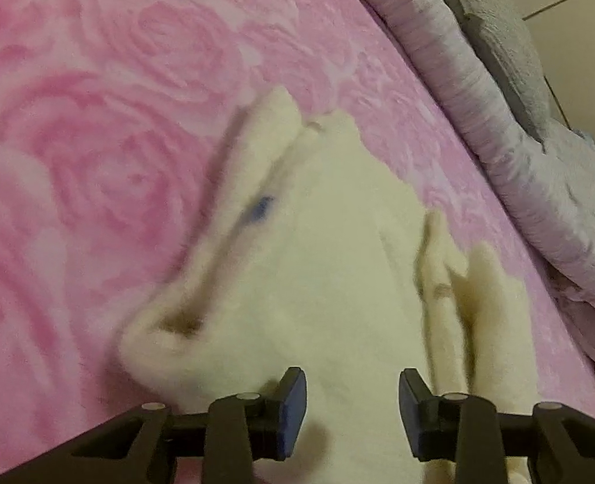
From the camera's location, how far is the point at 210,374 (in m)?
0.13

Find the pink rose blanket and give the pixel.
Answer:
(74, 106)

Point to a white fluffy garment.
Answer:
(330, 274)

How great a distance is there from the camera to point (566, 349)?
81.0cm

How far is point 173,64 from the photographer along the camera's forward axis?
238 mm

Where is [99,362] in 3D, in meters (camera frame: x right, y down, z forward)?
(-0.071, 0.040, 0.139)

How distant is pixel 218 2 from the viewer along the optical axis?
12.10 inches

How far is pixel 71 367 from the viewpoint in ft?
0.43

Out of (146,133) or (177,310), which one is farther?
(146,133)

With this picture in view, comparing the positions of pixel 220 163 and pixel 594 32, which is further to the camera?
pixel 594 32

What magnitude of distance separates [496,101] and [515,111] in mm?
140

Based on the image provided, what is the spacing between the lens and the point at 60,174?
156mm

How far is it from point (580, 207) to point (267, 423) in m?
0.99

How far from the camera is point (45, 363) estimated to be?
123 mm

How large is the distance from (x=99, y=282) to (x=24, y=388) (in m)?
0.05

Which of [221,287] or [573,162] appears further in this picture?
[573,162]

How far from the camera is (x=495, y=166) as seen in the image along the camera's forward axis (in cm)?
72.8

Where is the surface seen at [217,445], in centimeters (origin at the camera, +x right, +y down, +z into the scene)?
(-1.7, 4.1, 8.1)

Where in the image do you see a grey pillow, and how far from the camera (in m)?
[498, 42], 0.664 m

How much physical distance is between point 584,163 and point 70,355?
1355 millimetres

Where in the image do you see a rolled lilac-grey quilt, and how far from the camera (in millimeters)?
(556, 181), 792 millimeters
